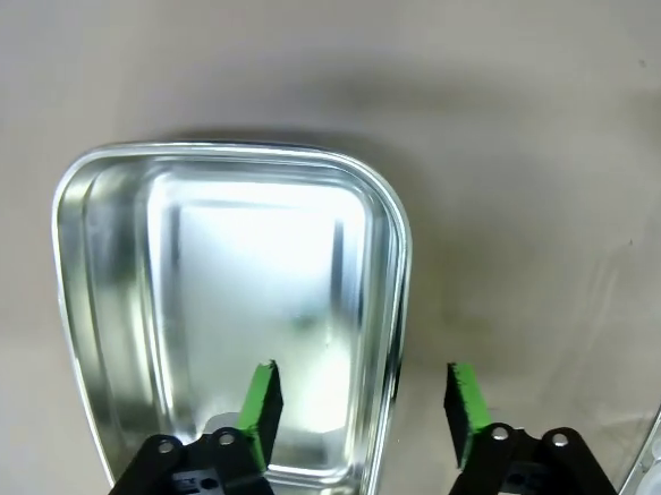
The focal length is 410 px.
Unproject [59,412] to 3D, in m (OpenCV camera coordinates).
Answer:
(-0.187, 0.113, 0.223)

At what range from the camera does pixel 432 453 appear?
0.634 feet

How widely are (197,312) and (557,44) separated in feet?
0.660

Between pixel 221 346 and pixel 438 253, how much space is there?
4.29 inches

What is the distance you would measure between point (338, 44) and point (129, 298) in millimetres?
147

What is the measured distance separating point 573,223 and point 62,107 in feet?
0.823

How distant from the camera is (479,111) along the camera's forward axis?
5.98 inches

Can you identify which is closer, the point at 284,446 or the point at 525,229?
the point at 525,229

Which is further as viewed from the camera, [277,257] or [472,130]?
[277,257]

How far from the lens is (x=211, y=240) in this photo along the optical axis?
176 millimetres

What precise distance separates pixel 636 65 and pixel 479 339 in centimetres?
14.9

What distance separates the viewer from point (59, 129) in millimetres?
174

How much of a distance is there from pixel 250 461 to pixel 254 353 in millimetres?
94

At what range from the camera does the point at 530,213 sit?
159 millimetres

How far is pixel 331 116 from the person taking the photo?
15.9 centimetres

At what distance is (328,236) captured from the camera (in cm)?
17.0

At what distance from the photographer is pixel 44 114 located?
6.83 inches

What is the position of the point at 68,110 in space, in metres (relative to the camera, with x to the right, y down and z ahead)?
(-0.133, -0.070, 0.171)

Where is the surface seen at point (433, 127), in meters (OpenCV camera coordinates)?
(0.041, -0.048, 0.156)

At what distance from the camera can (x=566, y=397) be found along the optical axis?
17.7cm

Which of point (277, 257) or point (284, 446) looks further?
point (284, 446)
